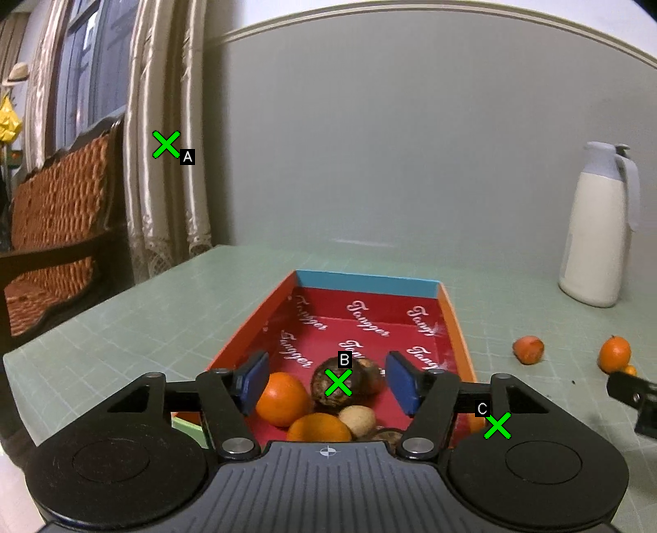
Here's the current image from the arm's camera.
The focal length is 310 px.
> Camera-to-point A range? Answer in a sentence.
I'd say 59.1 centimetres.
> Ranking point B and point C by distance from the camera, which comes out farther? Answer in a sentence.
Point B lies farther out.
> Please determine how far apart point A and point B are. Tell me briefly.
Somewhere around 67.1 centimetres.
